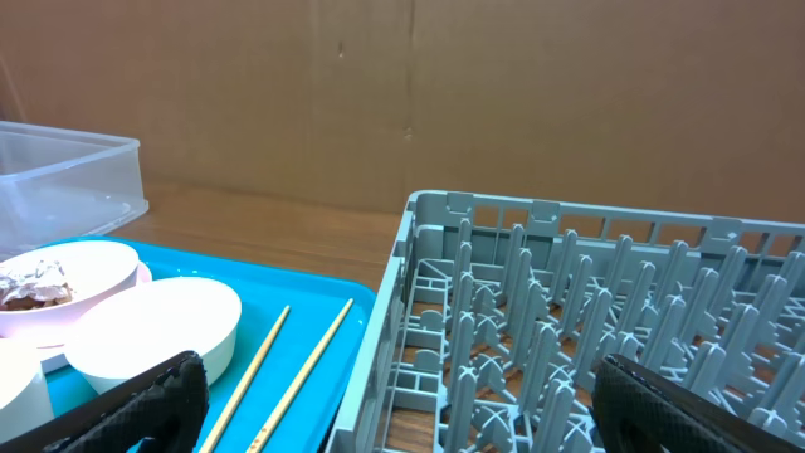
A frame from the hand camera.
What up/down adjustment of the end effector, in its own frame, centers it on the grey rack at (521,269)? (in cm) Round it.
Down: 12 centimetres.
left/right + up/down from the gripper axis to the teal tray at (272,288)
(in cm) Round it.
Left: 14 centimetres, down: 18 centimetres.
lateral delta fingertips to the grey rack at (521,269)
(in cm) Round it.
Right: 11 centimetres.
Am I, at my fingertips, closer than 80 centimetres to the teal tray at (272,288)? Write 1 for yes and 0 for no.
1
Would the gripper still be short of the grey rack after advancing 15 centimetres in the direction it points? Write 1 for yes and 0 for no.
1
